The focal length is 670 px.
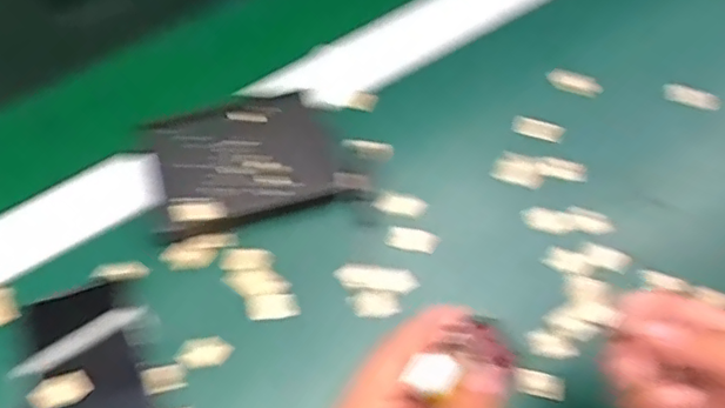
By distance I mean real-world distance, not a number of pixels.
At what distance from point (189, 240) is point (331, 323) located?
0.113 m

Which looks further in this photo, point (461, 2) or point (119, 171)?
point (461, 2)

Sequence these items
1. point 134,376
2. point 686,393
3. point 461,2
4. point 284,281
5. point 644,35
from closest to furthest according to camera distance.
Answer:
point 686,393, point 134,376, point 284,281, point 644,35, point 461,2

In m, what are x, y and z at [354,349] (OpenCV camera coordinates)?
(-0.007, 0.094, 0.440)

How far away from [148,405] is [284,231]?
0.144 meters

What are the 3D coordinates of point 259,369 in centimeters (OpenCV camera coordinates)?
(-6.7, 10.7, 43.0)

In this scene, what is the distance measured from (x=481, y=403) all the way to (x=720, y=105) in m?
0.356

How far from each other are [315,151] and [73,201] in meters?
0.177

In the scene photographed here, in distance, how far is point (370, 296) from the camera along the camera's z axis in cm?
45.5

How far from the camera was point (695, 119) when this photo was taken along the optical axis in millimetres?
563

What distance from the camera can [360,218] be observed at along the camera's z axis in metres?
0.471

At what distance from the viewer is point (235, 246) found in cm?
46.1

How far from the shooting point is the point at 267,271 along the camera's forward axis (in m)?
0.456

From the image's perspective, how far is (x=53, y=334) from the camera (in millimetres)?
421

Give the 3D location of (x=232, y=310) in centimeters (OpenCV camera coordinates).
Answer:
(-8.7, 7.0, 43.8)

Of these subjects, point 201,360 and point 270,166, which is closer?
point 201,360

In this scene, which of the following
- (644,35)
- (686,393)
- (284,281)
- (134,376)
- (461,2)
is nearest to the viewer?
(686,393)

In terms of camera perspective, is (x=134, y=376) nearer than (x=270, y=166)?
Yes

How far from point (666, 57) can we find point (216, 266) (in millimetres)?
400

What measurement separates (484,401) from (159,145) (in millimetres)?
282

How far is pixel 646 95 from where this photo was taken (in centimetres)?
55.8

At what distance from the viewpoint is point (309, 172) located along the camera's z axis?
475mm

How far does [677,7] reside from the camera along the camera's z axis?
59.6cm
